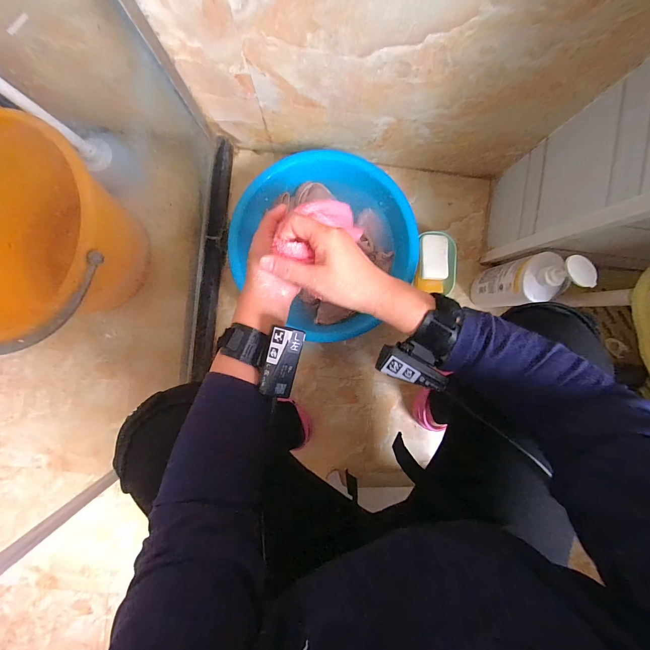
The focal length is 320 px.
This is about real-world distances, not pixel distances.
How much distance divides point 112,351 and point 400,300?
0.74 metres

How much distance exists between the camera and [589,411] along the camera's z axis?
258 millimetres

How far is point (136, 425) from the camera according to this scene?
1.130ft

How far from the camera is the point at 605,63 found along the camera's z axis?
1.389 feet

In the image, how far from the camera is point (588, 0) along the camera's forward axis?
0.35 m

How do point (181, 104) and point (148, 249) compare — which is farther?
point (148, 249)

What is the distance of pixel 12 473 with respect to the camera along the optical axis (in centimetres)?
77.1

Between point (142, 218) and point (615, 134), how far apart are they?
0.89m

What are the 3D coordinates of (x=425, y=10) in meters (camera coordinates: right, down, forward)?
(0.117, -0.369, 0.377)

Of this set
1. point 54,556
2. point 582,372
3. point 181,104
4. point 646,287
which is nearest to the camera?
point 582,372

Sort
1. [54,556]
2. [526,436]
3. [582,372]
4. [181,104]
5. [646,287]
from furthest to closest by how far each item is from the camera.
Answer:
1. [54,556]
2. [181,104]
3. [646,287]
4. [526,436]
5. [582,372]

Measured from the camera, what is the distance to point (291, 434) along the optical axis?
2.095 feet

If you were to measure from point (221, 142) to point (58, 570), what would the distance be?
1.11 metres

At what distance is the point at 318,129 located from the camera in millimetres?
642

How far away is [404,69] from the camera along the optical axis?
1.540ft

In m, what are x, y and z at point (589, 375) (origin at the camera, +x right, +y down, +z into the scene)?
(0.223, 0.043, 0.271)

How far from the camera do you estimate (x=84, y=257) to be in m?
0.49

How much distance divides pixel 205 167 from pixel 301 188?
208 mm

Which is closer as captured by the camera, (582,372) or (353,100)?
(582,372)

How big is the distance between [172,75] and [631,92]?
0.66m

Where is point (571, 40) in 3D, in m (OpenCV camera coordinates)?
(0.304, -0.350, 0.395)

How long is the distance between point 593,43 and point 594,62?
0.04 metres

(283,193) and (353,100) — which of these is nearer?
(353,100)
